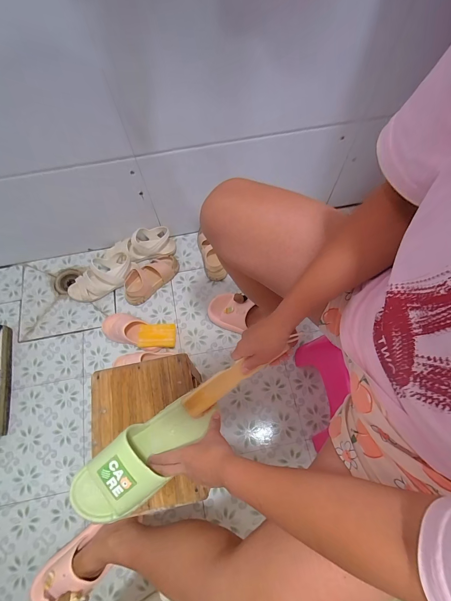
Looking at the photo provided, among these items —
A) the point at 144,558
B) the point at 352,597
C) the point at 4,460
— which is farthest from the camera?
the point at 4,460

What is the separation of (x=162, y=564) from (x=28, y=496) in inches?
19.14

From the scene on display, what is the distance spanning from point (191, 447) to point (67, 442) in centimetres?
52.3

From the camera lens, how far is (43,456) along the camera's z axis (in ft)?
2.16

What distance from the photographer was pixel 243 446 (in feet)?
2.12

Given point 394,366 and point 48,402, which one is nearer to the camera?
point 394,366

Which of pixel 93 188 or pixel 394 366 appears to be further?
pixel 93 188

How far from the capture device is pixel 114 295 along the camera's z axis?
0.89m

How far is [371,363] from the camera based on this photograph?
320mm

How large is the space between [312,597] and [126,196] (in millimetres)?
972

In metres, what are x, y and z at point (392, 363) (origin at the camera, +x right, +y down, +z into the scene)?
(0.178, 0.071, 0.262)

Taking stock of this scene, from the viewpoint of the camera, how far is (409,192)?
0.27 meters

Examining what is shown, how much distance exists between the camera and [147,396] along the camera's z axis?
0.49m

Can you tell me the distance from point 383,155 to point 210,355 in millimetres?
631

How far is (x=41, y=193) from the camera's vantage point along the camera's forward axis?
0.78 metres

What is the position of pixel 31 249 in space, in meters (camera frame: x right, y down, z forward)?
(-0.681, -0.159, 0.954)

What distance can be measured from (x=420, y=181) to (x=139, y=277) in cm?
78.4

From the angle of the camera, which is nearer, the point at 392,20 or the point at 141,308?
the point at 392,20

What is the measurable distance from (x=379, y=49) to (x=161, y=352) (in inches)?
33.90

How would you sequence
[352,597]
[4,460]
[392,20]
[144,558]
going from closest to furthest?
1. [352,597]
2. [144,558]
3. [392,20]
4. [4,460]

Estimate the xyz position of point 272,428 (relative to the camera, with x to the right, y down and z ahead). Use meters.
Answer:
(0.131, 0.369, 0.669)

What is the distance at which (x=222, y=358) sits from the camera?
77.5 cm

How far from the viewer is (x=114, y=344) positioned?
81.3cm
